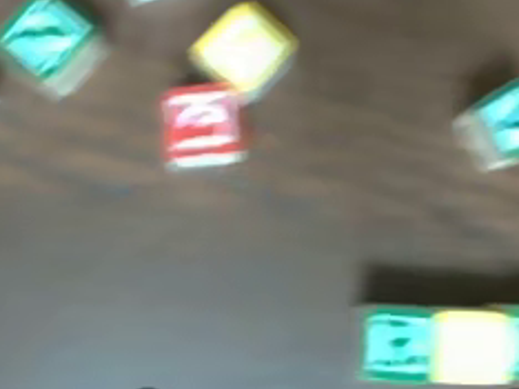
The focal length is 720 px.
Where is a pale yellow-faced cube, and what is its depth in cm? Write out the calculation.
Position in the image: (242, 52)
Opposite edges: (215, 24), (276, 79)
Size in pixels = sqrt((276 - 215)**2 + (79 - 24)**2) = 82 px
Physical size ~ 3.5 cm
Depth = focal length * physical size / size in pixels = 720 * 3.5 / 82 = 30.7 cm
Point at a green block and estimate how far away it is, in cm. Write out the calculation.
Position in the image: (395, 323)
Opposite edges: (396, 381), (400, 308)
Size in pixels = sqrt((400 - 396)**2 + (381 - 308)**2) = 73 px
Physical size ~ 3.0 cm
Depth = focal length * physical size / size in pixels = 720 * 3.0 / 73 = 29.6 cm
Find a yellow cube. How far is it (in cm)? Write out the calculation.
Position in the image: (475, 334)
Opposite edges: (433, 346), (515, 346)
Size in pixels = 515 - 433 = 82 px
Physical size ~ 3.5 cm
Depth = focal length * physical size / size in pixels = 720 * 3.5 / 82 = 30.7 cm
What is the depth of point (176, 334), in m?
0.32
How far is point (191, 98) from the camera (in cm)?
30.1
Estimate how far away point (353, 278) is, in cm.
33.1
